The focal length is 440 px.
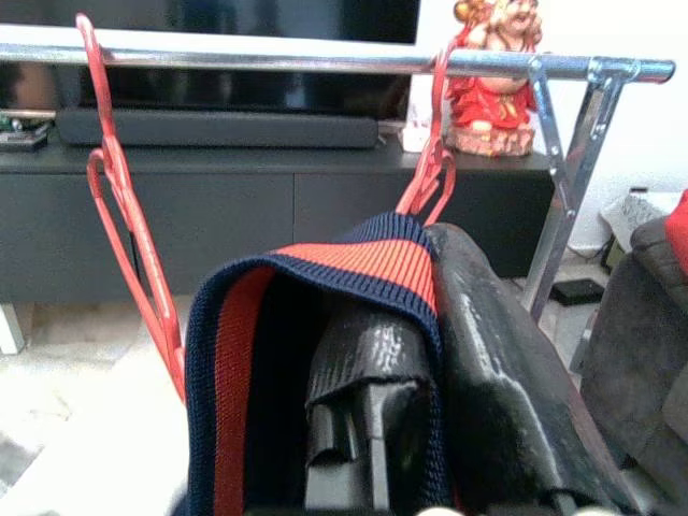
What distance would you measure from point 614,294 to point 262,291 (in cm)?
103.4

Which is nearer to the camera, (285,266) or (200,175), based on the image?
(285,266)

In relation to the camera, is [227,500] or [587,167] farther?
[587,167]

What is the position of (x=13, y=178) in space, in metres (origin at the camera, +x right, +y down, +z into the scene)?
(-0.676, -0.144, 0.882)

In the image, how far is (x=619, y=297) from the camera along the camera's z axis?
917 millimetres

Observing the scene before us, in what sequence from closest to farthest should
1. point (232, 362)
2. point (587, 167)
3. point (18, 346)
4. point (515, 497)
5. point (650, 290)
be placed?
point (515, 497) → point (232, 362) → point (587, 167) → point (650, 290) → point (18, 346)

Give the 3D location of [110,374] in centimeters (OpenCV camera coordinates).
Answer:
(-61.0, 32.0, 111.8)

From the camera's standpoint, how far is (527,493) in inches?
2.33

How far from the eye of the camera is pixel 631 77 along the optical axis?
0.40 m

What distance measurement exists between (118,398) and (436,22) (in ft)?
4.28

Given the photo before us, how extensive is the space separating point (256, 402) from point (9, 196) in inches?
41.91

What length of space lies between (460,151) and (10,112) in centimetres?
115.3

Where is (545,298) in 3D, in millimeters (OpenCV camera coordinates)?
(237, 57, 523)

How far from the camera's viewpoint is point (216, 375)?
8.0 cm

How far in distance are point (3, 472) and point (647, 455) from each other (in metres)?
1.28

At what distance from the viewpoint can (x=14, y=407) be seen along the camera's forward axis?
1010 millimetres

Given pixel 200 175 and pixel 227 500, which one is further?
pixel 200 175

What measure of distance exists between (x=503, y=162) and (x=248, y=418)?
1198 millimetres

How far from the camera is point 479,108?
1.22 metres

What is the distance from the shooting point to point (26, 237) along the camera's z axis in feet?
3.09

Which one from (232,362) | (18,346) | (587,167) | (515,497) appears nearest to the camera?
(515,497)

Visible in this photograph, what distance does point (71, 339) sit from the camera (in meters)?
1.23

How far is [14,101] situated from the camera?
1042 millimetres
